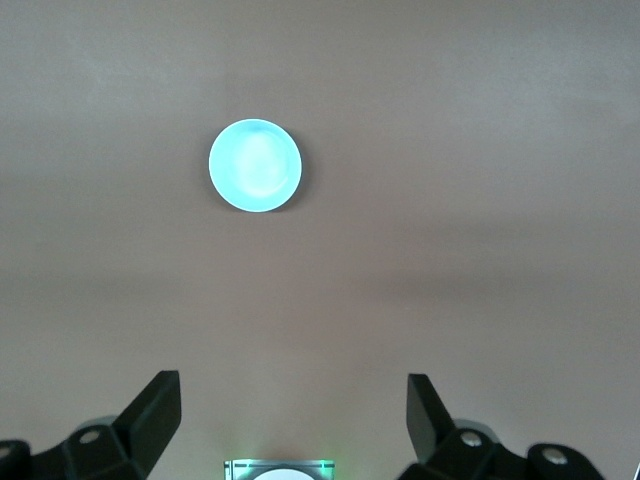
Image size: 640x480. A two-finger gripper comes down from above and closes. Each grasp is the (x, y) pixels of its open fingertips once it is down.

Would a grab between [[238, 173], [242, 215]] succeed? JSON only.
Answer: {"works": false, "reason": "slips"}

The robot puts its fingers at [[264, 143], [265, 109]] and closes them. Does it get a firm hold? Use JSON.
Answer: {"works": true}

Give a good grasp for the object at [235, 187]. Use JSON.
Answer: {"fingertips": [[231, 213], [249, 175]]}

